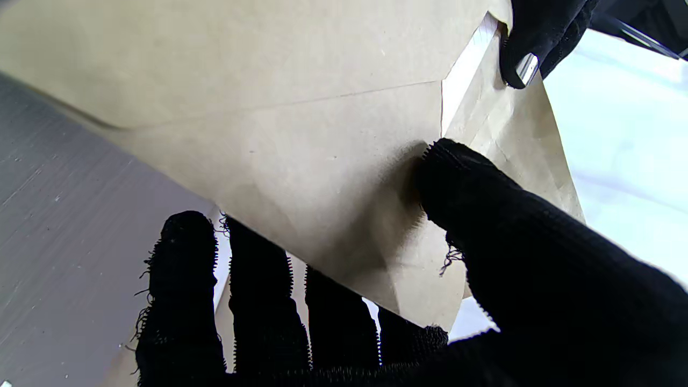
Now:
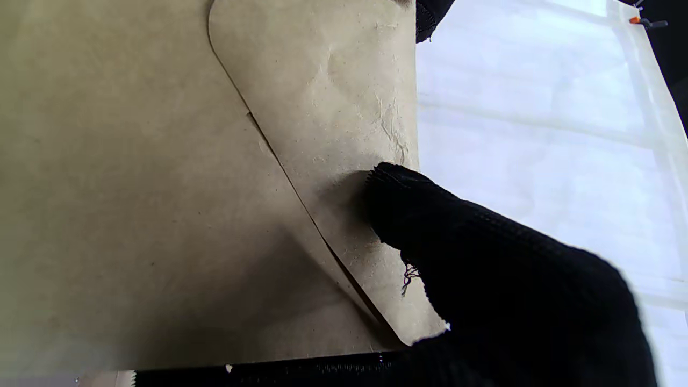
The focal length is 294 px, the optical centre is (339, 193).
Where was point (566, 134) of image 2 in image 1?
[624, 195]
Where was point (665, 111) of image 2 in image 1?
out of view
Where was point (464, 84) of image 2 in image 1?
hidden
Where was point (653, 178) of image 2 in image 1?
out of view
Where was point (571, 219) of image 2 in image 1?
hidden
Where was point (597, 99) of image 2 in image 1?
[662, 165]
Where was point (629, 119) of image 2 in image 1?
out of view
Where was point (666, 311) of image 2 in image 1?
out of view
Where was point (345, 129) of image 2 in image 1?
hidden
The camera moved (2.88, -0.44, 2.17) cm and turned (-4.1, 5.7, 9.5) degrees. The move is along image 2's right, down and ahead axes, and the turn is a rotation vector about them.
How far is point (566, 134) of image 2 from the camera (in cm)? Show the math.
Match in image 1: (624, 195)
Lens distortion: small
Without the rotation = (624, 195) rotated by (4.1, -5.7, -9.5) degrees = (569, 134)
Shift in x = 569 - 566 = 3 px, too small to triangulate
Estimated depth ~ 66.1 cm
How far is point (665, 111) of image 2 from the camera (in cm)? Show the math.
Match in image 1: out of view, so can't triangulate
Estimated depth ~ 75.0 cm
